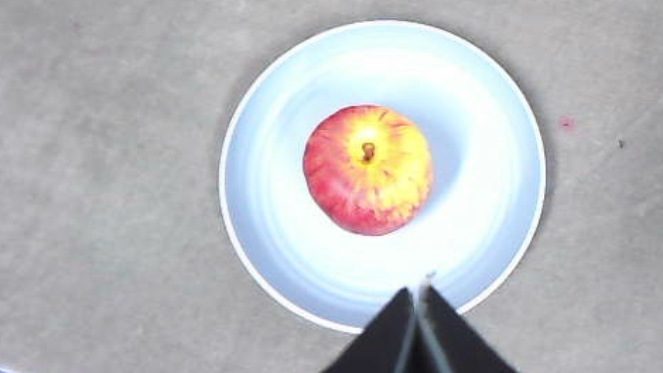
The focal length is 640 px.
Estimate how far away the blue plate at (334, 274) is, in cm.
39.2
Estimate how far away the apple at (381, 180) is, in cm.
33.9
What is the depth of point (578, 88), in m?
0.426
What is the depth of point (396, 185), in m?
0.333
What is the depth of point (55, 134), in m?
0.419
